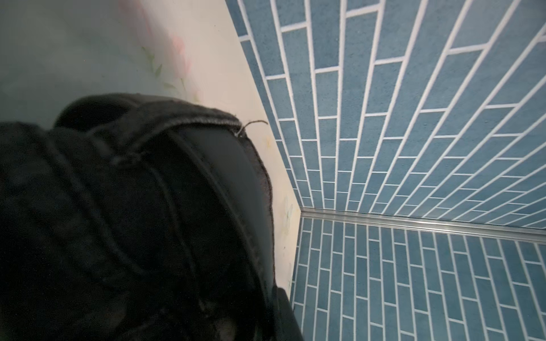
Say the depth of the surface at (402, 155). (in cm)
It's 41.4 centimetres away.
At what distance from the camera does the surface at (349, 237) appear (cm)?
About 70.2 centimetres from the camera.
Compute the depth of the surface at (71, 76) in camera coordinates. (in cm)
About 9.8 centimetres from the camera.
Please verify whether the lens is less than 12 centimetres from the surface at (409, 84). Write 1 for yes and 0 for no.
0
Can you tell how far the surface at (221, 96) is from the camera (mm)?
It's 225 millimetres away.
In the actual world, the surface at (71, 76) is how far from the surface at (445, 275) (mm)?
That's roughly 868 millimetres.
